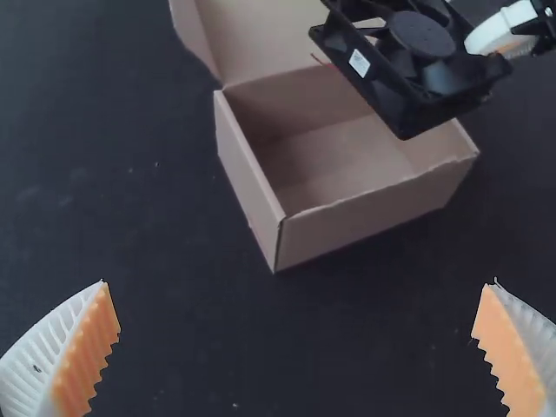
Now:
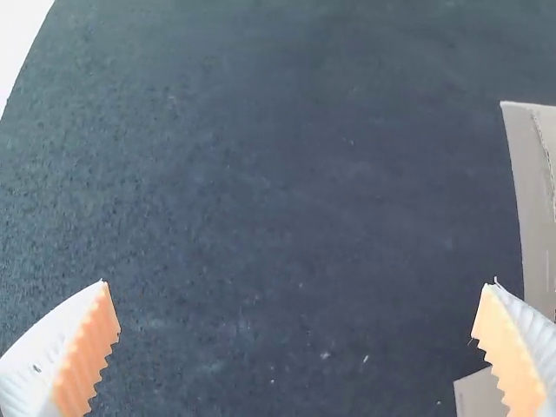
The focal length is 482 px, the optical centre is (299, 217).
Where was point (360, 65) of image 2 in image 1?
[130, 18]
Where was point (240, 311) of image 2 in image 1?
[76, 165]
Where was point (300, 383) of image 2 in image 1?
[119, 190]
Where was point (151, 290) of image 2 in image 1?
[25, 175]
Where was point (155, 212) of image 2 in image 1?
[20, 136]
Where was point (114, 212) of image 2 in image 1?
out of view
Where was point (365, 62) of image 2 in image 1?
[133, 16]
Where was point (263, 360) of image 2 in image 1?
[94, 185]
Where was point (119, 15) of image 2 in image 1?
out of view
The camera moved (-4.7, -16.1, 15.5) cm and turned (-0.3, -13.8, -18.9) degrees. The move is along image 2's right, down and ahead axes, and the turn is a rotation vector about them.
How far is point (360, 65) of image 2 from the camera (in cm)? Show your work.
Match in image 1: (130, 18)
Lens distortion: too large to triangulate
Depth: about 40.0 cm
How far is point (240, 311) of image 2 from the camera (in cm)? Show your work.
Match in image 1: (76, 165)
Lens distortion: too large to triangulate
Depth: about 29.3 cm
